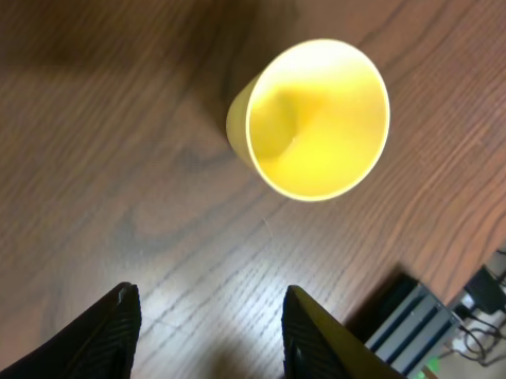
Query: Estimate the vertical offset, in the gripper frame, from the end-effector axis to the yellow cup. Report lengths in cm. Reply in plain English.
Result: Around 1.6 cm up, I think.
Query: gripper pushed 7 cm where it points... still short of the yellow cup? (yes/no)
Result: yes
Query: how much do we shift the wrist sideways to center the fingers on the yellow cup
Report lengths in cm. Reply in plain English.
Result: Just about 6.9 cm right.
